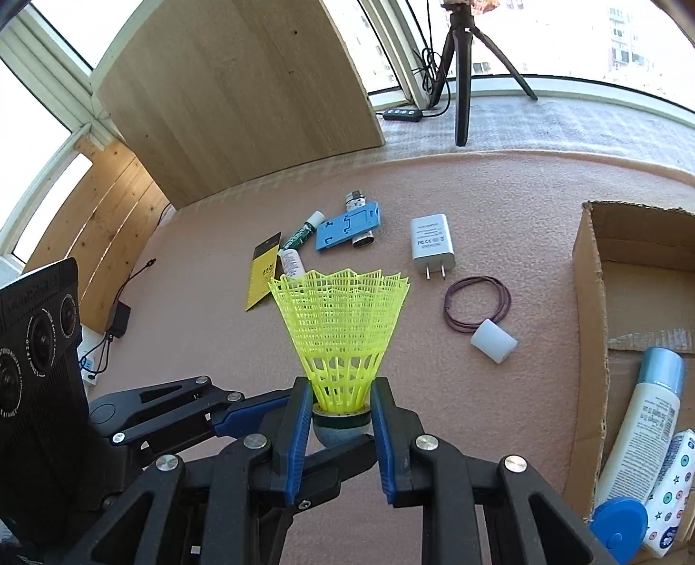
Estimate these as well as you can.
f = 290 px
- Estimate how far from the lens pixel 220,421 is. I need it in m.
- around 0.111 m
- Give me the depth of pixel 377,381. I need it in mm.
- around 113 mm
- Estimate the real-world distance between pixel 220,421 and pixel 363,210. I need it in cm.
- around 25.1 cm
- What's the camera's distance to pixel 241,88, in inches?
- around 14.5 in
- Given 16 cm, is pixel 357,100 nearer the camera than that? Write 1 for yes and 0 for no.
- 0
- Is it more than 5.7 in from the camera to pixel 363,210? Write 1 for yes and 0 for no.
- 1
